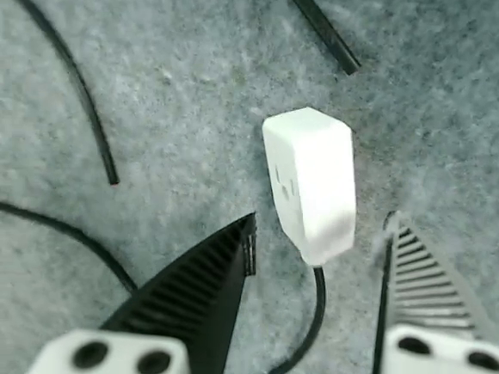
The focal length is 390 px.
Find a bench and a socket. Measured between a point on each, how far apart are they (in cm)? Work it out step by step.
Bench: at (447, 134), depth ≈ 14.2 cm
Socket: at (308, 177), depth ≈ 11.8 cm
Gap across the image ≈ 5.5 cm
Depth gap = 14.2 - 11.8 = 2.4 cm
Total distance = √(gap across the image² + depth gap²) = √(5.5² + 2.4²) = 6.0 cm
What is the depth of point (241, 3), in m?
0.136
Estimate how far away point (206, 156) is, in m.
0.157
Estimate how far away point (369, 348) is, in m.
0.177
